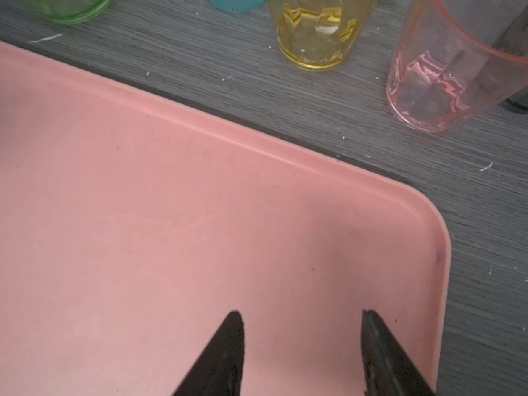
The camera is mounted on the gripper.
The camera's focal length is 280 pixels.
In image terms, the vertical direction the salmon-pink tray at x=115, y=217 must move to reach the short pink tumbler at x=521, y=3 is up.
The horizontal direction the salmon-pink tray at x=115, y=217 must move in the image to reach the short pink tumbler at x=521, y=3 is right.
